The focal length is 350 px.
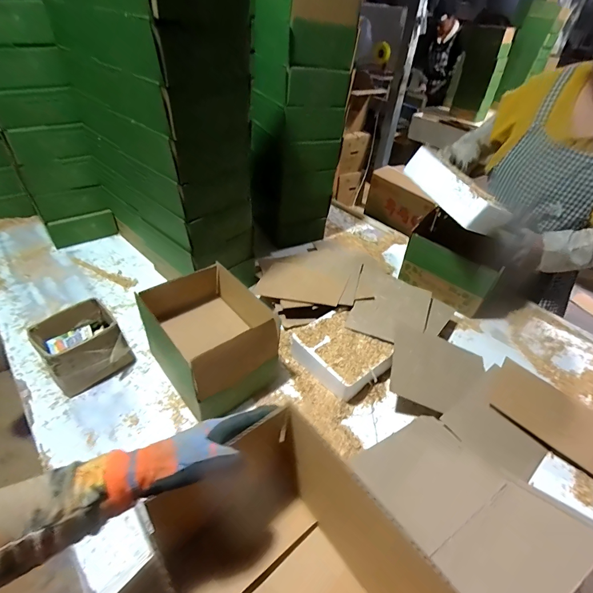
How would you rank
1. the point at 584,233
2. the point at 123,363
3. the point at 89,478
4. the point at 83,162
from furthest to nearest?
1. the point at 83,162
2. the point at 584,233
3. the point at 123,363
4. the point at 89,478

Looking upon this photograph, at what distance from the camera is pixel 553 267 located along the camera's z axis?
0.96 m

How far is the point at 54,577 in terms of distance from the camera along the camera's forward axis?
1112 mm

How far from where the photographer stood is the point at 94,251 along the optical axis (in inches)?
43.25

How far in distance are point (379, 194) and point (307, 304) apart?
1.54m

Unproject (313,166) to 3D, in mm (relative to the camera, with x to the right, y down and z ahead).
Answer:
(50, -387, 1030)

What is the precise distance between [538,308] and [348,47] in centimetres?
91.6

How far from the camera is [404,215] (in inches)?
82.48

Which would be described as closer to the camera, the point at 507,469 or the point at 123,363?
the point at 507,469

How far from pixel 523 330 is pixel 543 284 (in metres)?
0.17

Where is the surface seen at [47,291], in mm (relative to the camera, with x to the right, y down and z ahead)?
(-682, -15, 946)

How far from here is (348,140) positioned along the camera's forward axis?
8.818 ft

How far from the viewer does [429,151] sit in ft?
2.77

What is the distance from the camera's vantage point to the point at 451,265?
968 millimetres

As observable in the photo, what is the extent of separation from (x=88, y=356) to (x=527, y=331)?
110.5 centimetres

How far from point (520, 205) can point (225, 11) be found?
881mm

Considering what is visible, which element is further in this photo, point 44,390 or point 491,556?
point 44,390

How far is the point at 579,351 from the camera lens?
0.94m

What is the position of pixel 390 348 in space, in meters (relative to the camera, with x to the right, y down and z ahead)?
(0.214, 0.119, 0.789)

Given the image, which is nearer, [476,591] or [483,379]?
[476,591]

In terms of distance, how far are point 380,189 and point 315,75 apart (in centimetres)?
138.0

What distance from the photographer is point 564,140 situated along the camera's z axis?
0.89 meters

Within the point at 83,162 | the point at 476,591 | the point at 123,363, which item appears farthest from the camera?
the point at 83,162
